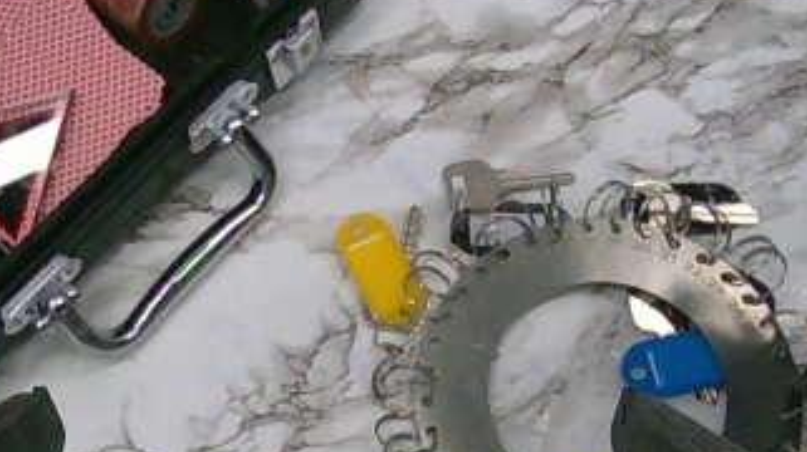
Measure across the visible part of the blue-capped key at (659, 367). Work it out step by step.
Physical size ≈ 3.5 cm
Edge pixels: (622, 375), (715, 357)
Size in pixels = √((715 - 622)² + (375 - 357)²) = 95 px
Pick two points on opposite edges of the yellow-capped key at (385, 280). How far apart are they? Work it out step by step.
Physical size ≈ 4.8 cm
Edge pixels: (354, 217), (407, 323)
Size in pixels = √((407 - 354)² + (323 - 217)²) = 119 px
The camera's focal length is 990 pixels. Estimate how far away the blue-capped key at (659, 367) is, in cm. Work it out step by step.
Depth = focal length × physical size / size in pixels = 990 × 3.5 / 95 = 36.5 cm
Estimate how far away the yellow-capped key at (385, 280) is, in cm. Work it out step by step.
Depth = focal length × physical size / size in pixels = 990 × 4.8 / 119 = 39.9 cm
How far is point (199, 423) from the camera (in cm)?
36.6
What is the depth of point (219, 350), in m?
0.38
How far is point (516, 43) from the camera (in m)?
0.42
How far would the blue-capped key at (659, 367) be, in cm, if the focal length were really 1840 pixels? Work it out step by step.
Depth = focal length × physical size / size in pixels = 1840 × 3.5 / 95 = 67.8 cm
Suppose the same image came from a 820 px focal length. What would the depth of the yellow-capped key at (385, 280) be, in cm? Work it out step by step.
Depth = focal length × physical size / size in pixels = 820 × 4.8 / 119 = 33.1 cm
